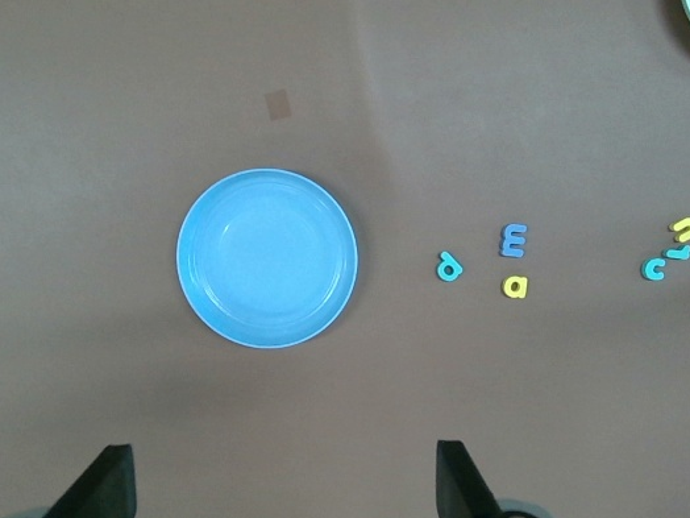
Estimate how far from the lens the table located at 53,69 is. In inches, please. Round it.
It's roughly 21 in from the lens.
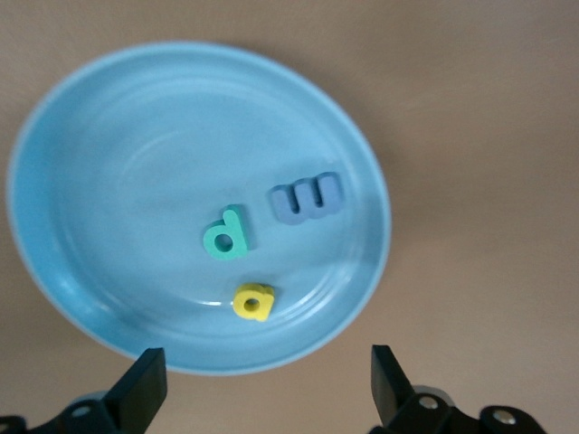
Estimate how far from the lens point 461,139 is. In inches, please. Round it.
It's roughly 8 in from the lens.
